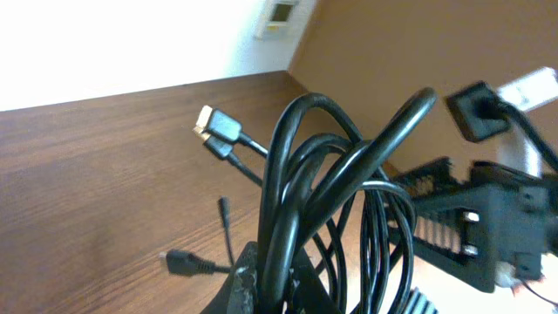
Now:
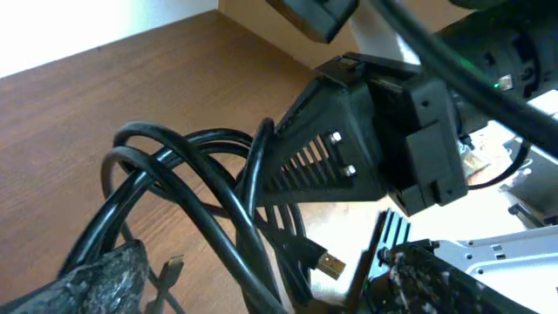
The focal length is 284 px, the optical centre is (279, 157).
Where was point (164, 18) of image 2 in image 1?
[241, 71]
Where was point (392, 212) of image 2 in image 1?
[420, 293]
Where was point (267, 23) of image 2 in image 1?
[327, 89]
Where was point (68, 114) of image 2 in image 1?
[149, 133]
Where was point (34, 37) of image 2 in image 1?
[144, 70]
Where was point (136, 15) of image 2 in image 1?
[221, 65]
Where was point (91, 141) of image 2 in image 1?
[161, 159]
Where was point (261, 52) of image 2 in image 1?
[317, 113]
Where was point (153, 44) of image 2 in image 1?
[228, 89]
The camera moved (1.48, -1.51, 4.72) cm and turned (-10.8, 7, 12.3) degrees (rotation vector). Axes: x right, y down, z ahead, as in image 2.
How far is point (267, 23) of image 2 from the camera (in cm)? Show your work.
Same point in image 1: (327, 89)
Lens distortion: small
Corrected for the turn = (327, 89) rotated by (10.8, -7, -12.3) degrees = (272, 25)
Parallax in x = 272 − 267 = 5 px, too small to triangulate
Depth by eye ≈ 89.7 cm
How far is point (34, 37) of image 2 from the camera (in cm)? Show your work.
Same point in image 1: (144, 70)
Lens distortion: small
Corrected for the turn = (144, 70) rotated by (10.8, -7, -12.3) degrees = (62, 39)
Parallax in x = 62 − 34 = 28 px
Pixels from centre = 62 − 279 = -217 px
Depth = (focal length × move right − pixels from centre × move ahead) ÷ parallax = (284 × 1.48 − (-217) × 4.72) ÷ 28 = (420.32 − (-1024.24)) ÷ 28 = 1444.56 ÷ 28 = 51.6 cm
